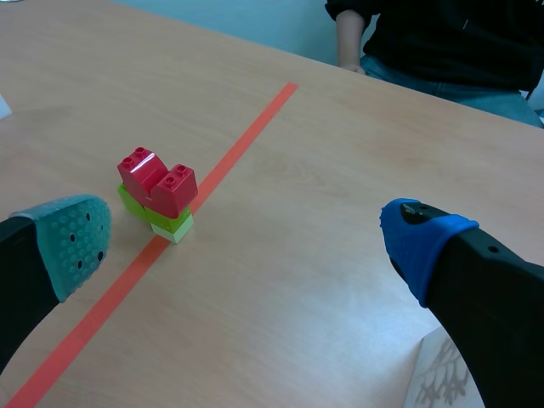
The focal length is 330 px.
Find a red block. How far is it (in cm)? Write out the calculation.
Position in the image: (161, 190)
Endpoints: (119, 164), (192, 199)
Apparent size = √((192 − 119)² + (199 − 164)²) = 81 px
Real size ≈ 7.4 cm
Depth = focal length × real size ÷ apparent size = 330 × 7.4 ÷ 81 = 30.1 cm
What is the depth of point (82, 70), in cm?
55.8
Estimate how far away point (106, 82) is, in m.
0.541
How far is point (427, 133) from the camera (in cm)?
51.3
